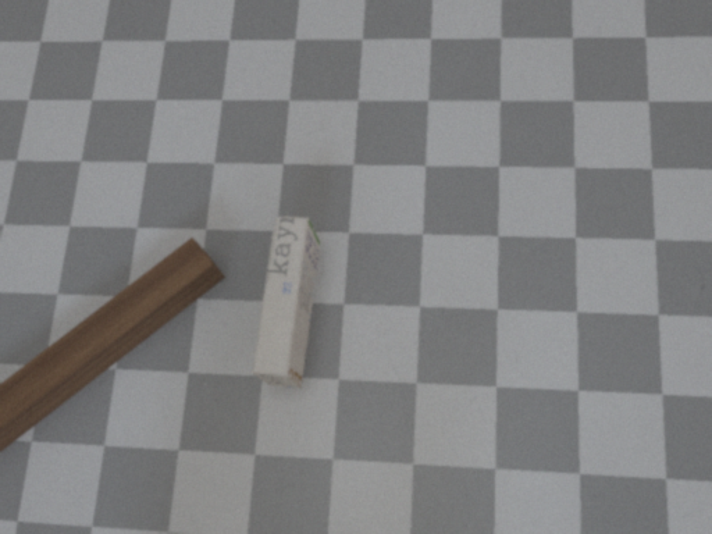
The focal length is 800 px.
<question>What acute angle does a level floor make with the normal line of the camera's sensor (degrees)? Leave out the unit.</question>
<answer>72</answer>
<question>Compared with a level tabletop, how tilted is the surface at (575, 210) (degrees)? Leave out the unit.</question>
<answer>0</answer>
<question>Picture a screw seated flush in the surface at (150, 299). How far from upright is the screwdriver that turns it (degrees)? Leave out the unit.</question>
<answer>1</answer>
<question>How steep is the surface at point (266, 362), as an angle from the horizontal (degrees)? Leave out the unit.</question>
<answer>0</answer>
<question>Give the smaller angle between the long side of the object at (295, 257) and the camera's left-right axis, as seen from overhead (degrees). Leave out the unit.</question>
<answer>84</answer>
